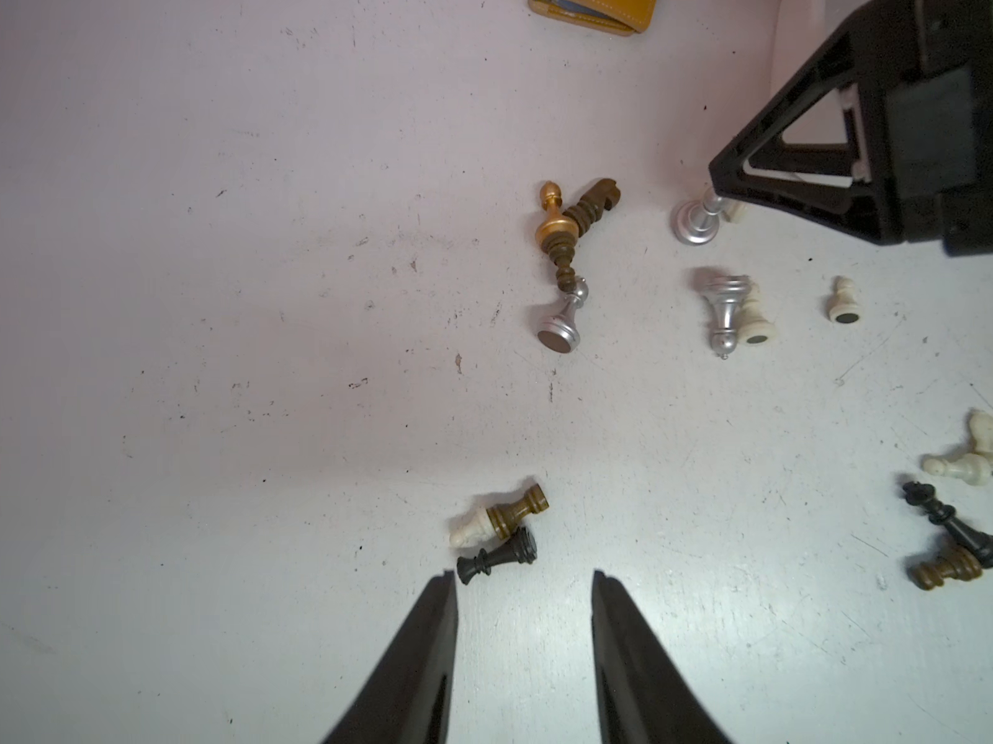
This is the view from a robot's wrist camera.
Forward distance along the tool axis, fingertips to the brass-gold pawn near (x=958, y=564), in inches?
3 inches
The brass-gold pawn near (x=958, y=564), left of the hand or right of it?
right
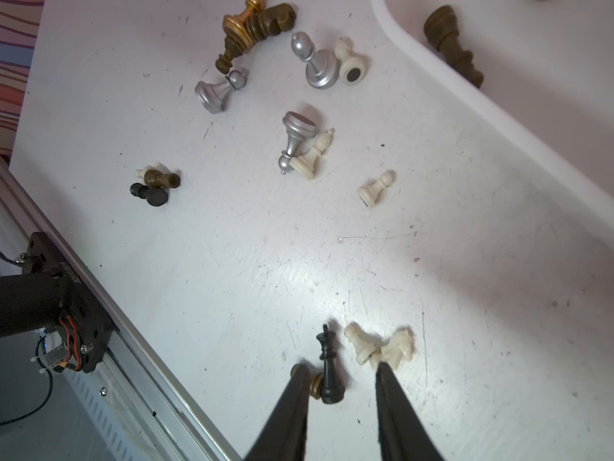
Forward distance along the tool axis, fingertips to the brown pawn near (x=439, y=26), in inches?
5 inches
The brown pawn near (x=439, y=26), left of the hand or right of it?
right
